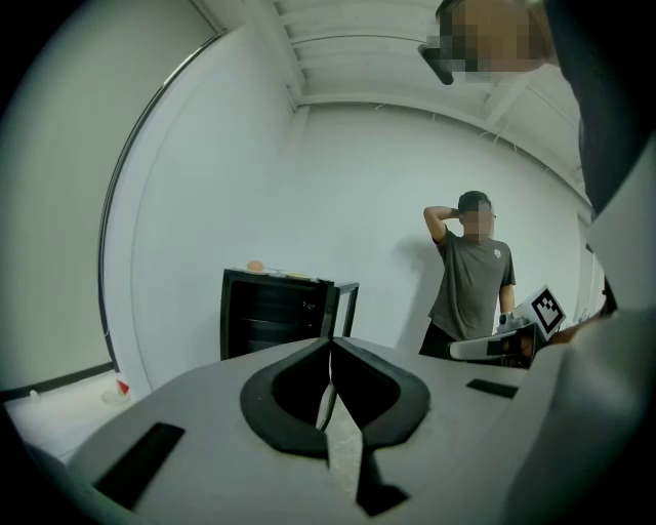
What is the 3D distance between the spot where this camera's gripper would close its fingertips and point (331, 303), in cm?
40.9

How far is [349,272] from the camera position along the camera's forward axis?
1.139 metres

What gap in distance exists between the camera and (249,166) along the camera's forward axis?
0.900m

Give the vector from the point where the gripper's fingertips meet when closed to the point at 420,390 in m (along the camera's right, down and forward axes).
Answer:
(0.029, -0.002, -0.064)

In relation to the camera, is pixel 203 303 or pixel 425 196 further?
pixel 425 196

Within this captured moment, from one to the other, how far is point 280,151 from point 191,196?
0.953 meters

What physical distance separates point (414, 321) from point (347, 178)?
1239 millimetres

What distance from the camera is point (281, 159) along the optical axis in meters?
1.224

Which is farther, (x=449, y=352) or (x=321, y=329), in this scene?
(x=321, y=329)

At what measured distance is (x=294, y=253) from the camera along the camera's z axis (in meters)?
1.187

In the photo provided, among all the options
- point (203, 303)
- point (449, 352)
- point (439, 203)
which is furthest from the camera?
point (439, 203)

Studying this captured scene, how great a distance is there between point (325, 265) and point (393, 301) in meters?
0.580

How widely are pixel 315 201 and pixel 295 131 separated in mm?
810

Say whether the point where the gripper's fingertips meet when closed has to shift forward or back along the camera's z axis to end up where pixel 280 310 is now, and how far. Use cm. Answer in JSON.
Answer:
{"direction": "forward", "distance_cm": 45.4}

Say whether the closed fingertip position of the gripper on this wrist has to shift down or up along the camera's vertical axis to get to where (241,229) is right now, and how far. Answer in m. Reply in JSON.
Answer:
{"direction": "up", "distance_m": 0.270}

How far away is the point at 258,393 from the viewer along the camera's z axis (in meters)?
0.047

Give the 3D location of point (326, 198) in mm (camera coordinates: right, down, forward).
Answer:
(-22, -502, 1177)

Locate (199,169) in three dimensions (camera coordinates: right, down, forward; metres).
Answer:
(-0.653, -0.463, 0.574)

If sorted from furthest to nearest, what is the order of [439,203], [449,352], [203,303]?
1. [439,203]
2. [203,303]
3. [449,352]

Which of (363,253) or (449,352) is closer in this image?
(449,352)

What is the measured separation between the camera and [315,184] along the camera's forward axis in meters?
1.194

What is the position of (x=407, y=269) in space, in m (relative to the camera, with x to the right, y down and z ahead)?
(0.583, 0.058, 1.081)

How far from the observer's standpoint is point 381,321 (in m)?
1.090

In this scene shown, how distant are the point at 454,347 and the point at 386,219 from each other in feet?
3.511

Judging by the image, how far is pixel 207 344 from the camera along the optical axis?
2.402 feet

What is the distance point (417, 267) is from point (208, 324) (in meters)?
1.460

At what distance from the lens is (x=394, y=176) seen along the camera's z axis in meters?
1.109
